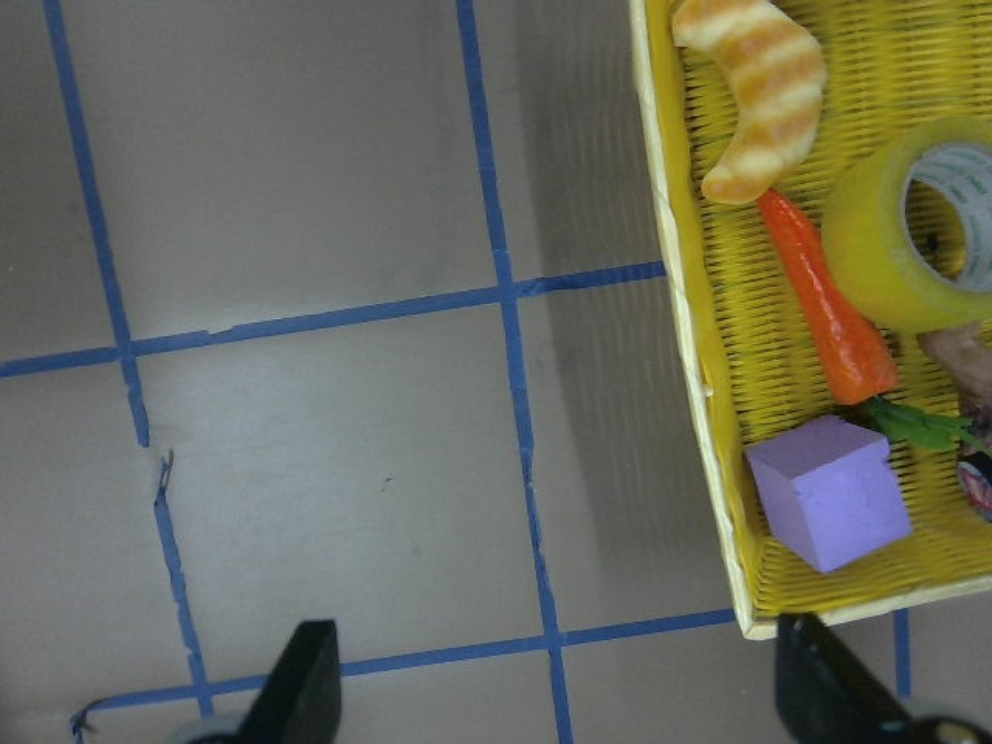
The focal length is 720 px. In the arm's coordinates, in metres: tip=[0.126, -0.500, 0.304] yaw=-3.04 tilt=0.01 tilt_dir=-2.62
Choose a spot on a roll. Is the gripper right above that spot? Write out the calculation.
Roll: at (876, 264)
Spot straight below the gripper: (516, 419)
Gap right in the picture ≈ 0.187 m
Gap up in the picture ≈ 0.089 m
Picture right, in the arm's axes = (cos(yaw), sin(yaw)) = (cos(-3.04), sin(-3.04)) = (-0.995, -0.101)
Picture up, in the arm's axes = (-sin(yaw), cos(yaw)) = (0.101, -0.995)
Move = gap right * picture right + gap up * picture up = 0.187 * (-0.995, -0.101) + 0.089 * (0.101, -0.995) = (-0.177, -0.107) m
Goal = tip + move = (0.126, -0.500) + (-0.177, -0.107) = (-0.051, -0.607) m
Length of the move = sqrt((-0.177)^2 + (-0.107)^2) = 0.207 m
Lined up (within 0.02 m)? 0.207 >= 0.02, so no
